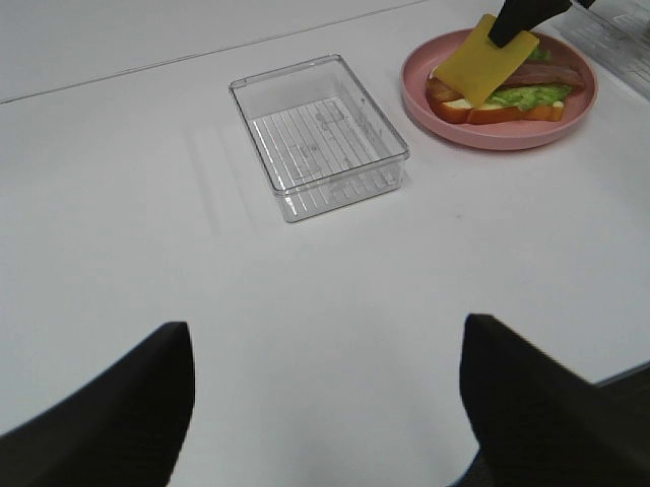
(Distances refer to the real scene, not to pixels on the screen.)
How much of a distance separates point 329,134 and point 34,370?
358 millimetres

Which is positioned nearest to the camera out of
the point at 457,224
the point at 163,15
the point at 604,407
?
the point at 604,407

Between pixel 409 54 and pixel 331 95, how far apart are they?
106 mm

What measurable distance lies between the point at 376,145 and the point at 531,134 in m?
0.154

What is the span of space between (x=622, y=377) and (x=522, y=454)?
13.16 inches

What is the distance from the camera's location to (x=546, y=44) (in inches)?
23.45

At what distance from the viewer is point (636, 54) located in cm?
56.2

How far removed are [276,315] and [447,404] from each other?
0.485 feet

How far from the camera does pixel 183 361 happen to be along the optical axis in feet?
0.366

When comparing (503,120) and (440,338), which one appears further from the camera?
(503,120)

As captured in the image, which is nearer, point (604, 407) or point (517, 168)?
point (604, 407)

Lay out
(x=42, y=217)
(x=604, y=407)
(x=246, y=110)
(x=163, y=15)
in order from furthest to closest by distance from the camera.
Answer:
(x=163, y=15)
(x=246, y=110)
(x=42, y=217)
(x=604, y=407)

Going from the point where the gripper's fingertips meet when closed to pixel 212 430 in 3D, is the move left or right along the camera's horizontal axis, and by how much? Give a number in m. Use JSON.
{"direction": "left", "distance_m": 0.078}

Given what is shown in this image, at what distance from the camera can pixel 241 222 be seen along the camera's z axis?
19.05 inches

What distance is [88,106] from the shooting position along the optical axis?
0.627 m

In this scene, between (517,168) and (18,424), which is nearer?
(18,424)

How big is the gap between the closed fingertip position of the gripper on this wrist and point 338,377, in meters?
0.267

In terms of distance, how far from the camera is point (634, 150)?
0.512 meters

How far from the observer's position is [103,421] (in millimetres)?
76

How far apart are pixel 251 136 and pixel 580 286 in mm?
325

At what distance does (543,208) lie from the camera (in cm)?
47.0

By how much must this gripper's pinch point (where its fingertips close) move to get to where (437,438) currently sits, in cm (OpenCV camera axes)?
(7.7, 11.5, 22.0)

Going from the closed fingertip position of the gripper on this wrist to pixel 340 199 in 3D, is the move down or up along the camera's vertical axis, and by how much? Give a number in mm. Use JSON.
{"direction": "up", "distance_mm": 53}

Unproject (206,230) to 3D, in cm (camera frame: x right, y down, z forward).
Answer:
(-11.2, 0.9, 48.0)

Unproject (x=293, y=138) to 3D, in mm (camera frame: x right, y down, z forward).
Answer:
(-34, -93, 561)

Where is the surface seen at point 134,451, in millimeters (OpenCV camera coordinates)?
(-32, 40, 87)

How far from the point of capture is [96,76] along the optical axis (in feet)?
2.199
